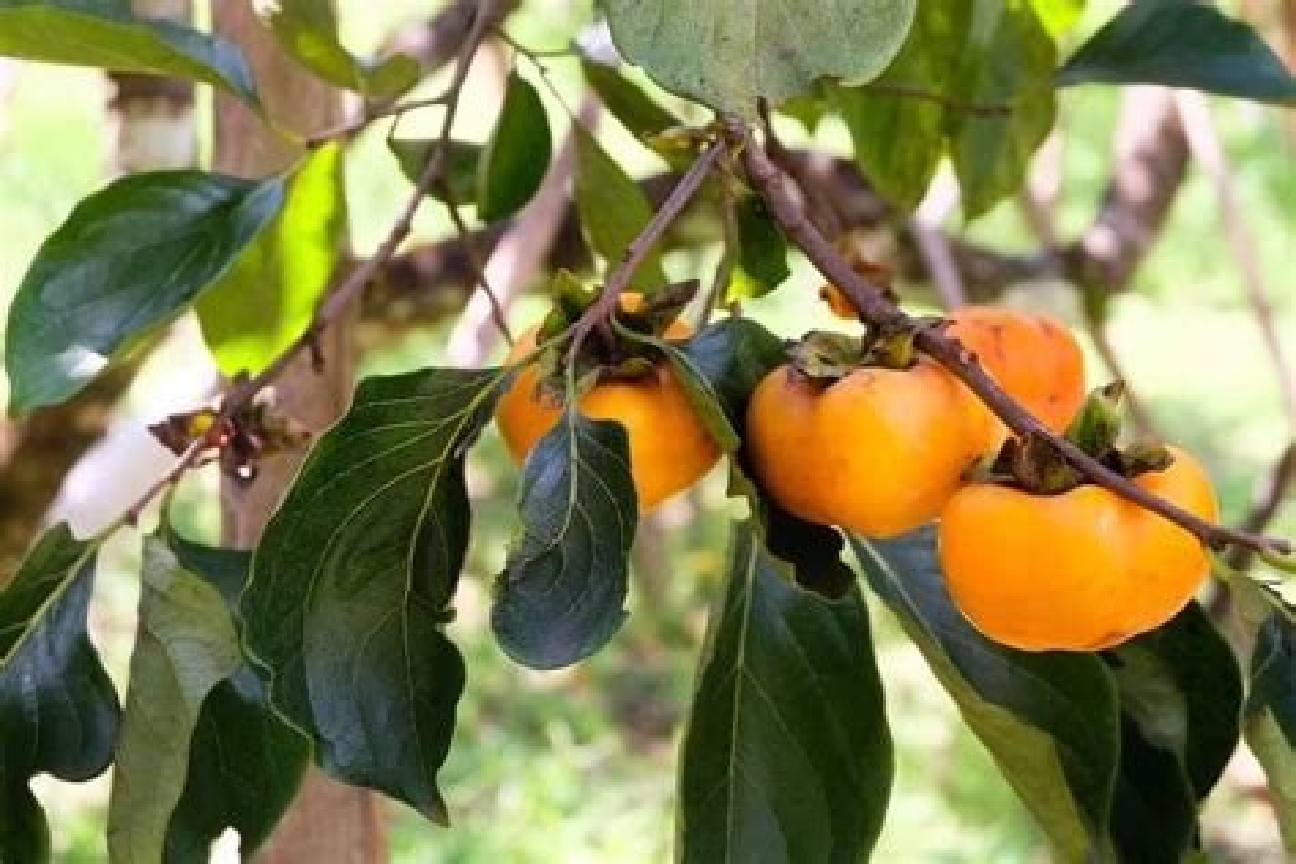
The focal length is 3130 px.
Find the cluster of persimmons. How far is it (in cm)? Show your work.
Location: (930, 474)
Edge pixels: (515, 359), (1204, 556)
Apparent size = √((1204 − 515)² + (556 − 359)²) = 717 px
Actual size ≈ 18.6 cm
Distance from the camera = focal length × actual size ÷ apparent size = 3130 × 18.6 ÷ 717 = 81.2 cm
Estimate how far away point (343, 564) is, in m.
0.866
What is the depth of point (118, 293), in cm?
102.4
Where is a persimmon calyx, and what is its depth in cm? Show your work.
Location: (1086, 436)
Edge pixels: (966, 477), (1163, 444)
Apparent size = √((1163 − 966)² + (477 − 444)²) = 200 px
Actual size ≈ 5.2 cm
Distance from the camera = focal length × actual size ÷ apparent size = 3130 × 5.2 ÷ 200 = 81.4 cm
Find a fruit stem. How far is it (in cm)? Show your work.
Location: (643, 247)
Edge pixels: (567, 359), (723, 138)
Apparent size = √((723 − 567)² + (359 − 138)²) = 271 px
Actual size ≈ 7.3 cm
Distance from the camera = focal length × actual size ÷ apparent size = 3130 × 7.3 ÷ 271 = 84.3 cm
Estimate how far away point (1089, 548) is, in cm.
78.9
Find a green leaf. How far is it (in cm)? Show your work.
Location: (373, 583)
Edge pixels: (345, 780), (400, 375)
Apparent size = √((400 − 345)² + (780 − 375)²) = 409 px
Actual size ≈ 11.3 cm
Distance from the camera = focal length × actual size ÷ apparent size = 3130 × 11.3 ÷ 409 = 86.5 cm
